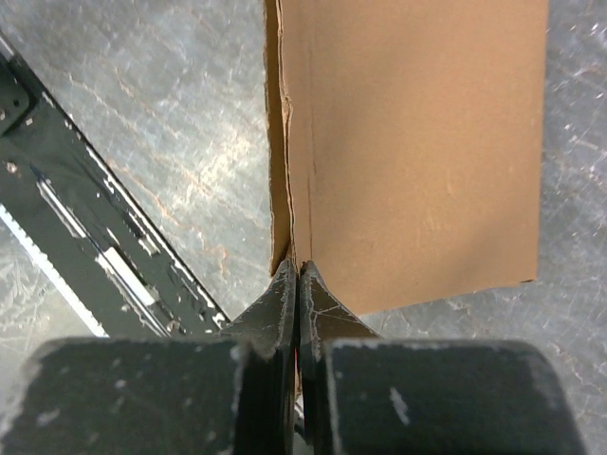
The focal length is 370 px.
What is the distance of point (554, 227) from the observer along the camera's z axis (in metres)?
0.31

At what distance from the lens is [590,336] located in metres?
0.32

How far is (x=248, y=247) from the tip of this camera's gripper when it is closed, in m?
0.21

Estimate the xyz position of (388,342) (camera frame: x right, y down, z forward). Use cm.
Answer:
(0.8, 1.1, 3.4)

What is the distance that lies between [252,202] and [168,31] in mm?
175

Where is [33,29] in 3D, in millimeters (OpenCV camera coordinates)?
(-262, -193, 357)

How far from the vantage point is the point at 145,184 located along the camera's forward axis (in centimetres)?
36.0

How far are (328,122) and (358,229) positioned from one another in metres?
0.09

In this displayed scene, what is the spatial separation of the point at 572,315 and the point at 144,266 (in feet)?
1.31

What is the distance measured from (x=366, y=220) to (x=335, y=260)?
0.136ft

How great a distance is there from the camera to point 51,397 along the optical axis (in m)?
0.03

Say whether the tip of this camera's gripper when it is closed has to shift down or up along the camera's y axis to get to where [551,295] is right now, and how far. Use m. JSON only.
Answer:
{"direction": "down", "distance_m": 0.041}

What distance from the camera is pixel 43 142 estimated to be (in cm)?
36.7

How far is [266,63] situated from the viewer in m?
0.33

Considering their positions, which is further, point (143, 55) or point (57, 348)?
point (143, 55)

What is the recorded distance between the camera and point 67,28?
0.35m

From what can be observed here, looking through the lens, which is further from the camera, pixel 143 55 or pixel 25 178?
pixel 25 178

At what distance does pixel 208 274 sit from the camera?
1.189ft

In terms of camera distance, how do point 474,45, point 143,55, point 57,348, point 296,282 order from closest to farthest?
point 57,348 → point 296,282 → point 474,45 → point 143,55

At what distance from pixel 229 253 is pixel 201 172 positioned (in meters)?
0.08

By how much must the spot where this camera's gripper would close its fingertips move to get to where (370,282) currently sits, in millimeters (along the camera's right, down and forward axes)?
(59, 29, 165)

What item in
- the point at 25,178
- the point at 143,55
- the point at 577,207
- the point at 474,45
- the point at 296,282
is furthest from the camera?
the point at 25,178

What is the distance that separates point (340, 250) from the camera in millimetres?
306

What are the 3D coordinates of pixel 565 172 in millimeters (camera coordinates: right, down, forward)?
(219, -47, 305)

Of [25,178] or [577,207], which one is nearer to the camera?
[577,207]

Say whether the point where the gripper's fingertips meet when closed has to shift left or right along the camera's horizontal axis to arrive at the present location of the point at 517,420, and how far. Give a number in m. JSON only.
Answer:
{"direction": "right", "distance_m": 0.019}

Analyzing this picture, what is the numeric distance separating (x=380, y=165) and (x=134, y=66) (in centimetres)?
25.0
